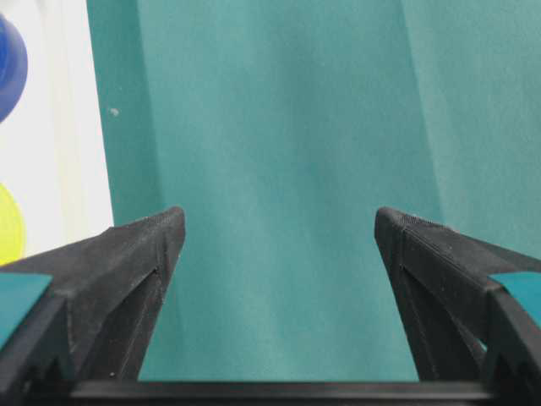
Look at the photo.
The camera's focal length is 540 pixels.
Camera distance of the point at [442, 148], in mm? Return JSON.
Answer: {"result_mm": 252}
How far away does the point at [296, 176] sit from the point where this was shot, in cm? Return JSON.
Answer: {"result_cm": 25.7}
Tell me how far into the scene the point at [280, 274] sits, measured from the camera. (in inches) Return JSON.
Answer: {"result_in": 10.0}
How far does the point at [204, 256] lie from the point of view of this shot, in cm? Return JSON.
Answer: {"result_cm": 25.7}
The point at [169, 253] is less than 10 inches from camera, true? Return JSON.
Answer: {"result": true}
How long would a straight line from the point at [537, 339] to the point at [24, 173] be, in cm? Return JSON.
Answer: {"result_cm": 24.9}
